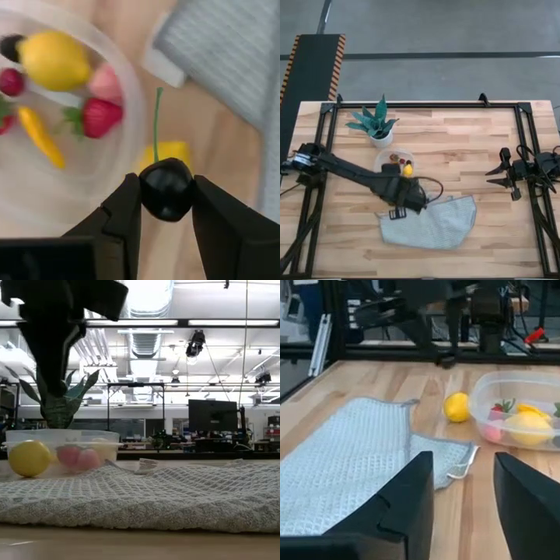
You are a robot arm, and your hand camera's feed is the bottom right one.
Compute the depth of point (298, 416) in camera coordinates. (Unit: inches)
20.5 inches.
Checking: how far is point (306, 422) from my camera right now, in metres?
0.503 metres.
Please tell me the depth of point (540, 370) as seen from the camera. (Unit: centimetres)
68.0 centimetres.
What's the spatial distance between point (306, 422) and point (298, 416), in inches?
1.1 inches.
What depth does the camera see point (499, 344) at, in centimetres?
71.4 centimetres.
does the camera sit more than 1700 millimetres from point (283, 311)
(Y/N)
Y.
